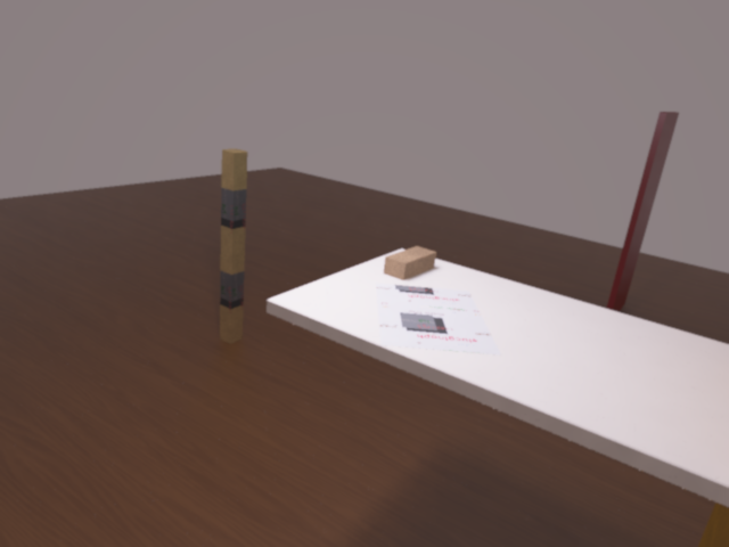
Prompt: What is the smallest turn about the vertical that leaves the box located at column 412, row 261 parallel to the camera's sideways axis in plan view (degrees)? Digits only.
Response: 52

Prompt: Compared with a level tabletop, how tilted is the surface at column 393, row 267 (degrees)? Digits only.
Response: 89

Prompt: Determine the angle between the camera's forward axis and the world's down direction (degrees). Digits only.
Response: 70

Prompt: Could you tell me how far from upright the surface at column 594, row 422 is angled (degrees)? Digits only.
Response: 90

